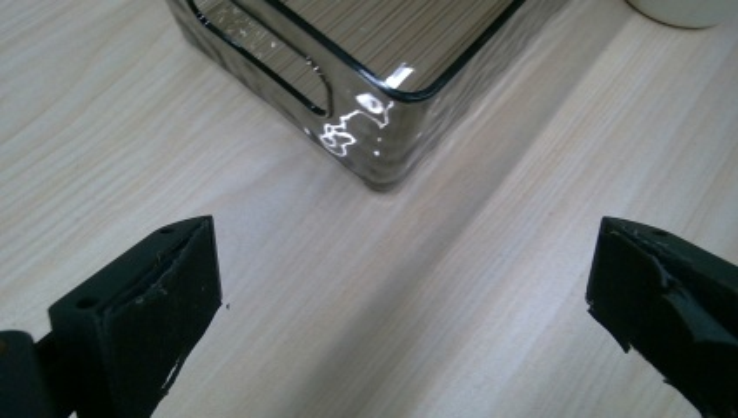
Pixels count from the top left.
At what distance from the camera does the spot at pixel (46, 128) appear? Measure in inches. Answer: ~7.3 in
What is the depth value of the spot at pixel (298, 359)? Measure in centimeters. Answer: ~15.6 cm
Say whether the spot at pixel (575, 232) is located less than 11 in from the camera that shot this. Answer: Yes
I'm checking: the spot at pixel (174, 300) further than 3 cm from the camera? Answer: Yes
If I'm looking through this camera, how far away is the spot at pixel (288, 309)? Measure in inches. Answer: ~6.4 in
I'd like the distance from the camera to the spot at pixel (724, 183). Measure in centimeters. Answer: ~19.6 cm
